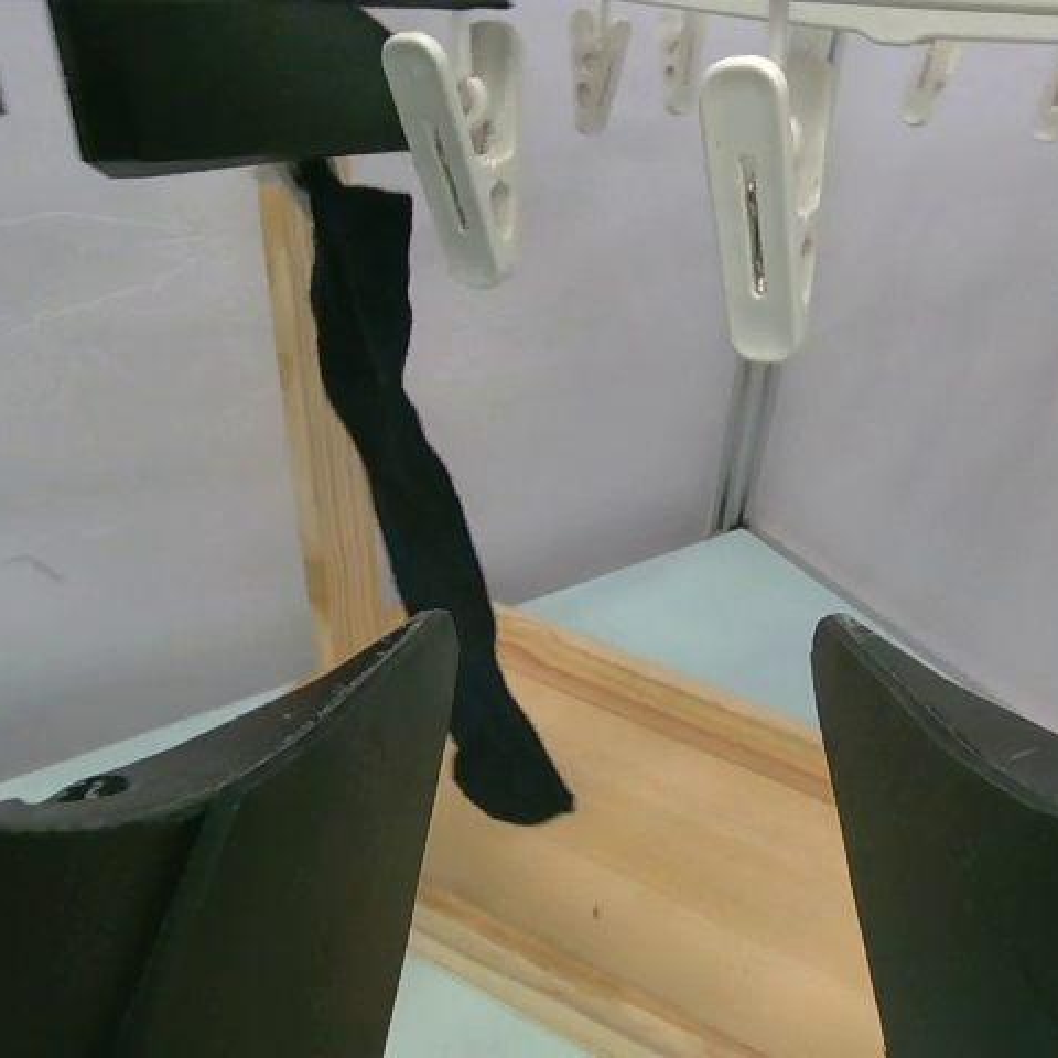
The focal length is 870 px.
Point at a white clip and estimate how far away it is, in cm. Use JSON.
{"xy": [459, 109], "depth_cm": 18.1}
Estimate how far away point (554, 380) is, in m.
0.71
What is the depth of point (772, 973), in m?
0.48
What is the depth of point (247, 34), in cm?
17.9
